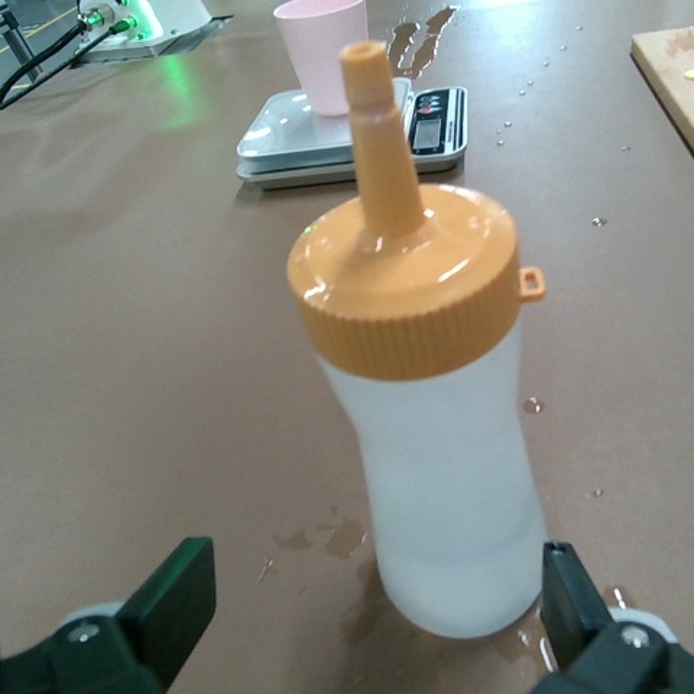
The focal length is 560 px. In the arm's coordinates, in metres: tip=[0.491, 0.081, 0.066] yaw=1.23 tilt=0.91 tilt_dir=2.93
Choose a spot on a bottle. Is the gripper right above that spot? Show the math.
Bottle: at (411, 288)
Where the gripper would land: (407, 605)
Offset right in the picture: about 0.023 m
Offset up in the picture: about 0.010 m
Picture right, in the arm's axes = (cos(yaw), sin(yaw)) = (cos(1.23), sin(1.23)) = (0.334, 0.942)
Picture up, in the arm's axes = (-sin(yaw), cos(yaw)) = (-0.942, 0.334)
Move = offset right * picture right + offset up * picture up = 0.023 * (0.334, 0.942) + 0.010 * (-0.942, 0.334) = (-0.002, 0.025) m
New position = tip + move = (0.491, 0.081) + (-0.002, 0.025) = (0.489, 0.106) m
Length of the move = sqrt((-0.002)^2 + 0.025^2) = 0.025 m
Lined up (within 0.02 m)? 0.025 >= 0.02, so no
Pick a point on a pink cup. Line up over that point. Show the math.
Pink cup: at (318, 28)
Where the gripper would land: (407, 605)
Offset right in the picture: about -0.058 m
Offset up in the picture: about 0.413 m
Picture right, in the arm's axes = (cos(yaw), sin(yaw)) = (cos(1.23), sin(1.23)) = (0.334, 0.942)
Picture up, in the arm's axes = (-sin(yaw), cos(yaw)) = (-0.942, 0.334)
Move = offset right * picture right + offset up * picture up = -0.058 * (0.334, 0.942) + 0.413 * (-0.942, 0.334) = (-0.408, 0.083) m
New position = tip + move = (0.491, 0.081) + (-0.408, 0.083) = (0.083, 0.164) m
Length of the move = sqrt((-0.408)^2 + 0.083^2) = 0.416 m
Lined up before moving (within 0.02 m)? 0.416 >= 0.02, so no
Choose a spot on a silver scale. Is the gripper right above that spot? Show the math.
Silver scale: at (292, 145)
Where the gripper would land: (407, 605)
Offset right in the picture: about -0.099 m
Offset up in the picture: about 0.382 m
Picture right, in the arm's axes = (cos(yaw), sin(yaw)) = (cos(1.23), sin(1.23)) = (0.334, 0.942)
Picture up, in the arm's axes = (-sin(yaw), cos(yaw)) = (-0.942, 0.334)
Move = offset right * picture right + offset up * picture up = -0.099 * (0.334, 0.942) + 0.382 * (-0.942, 0.334) = (-0.393, 0.034) m
New position = tip + move = (0.491, 0.081) + (-0.393, 0.034) = (0.098, 0.115) m
Length of the move = sqrt((-0.393)^2 + 0.034^2) = 0.394 m
Lined up (within 0.02 m)? 0.394 >= 0.02, so no
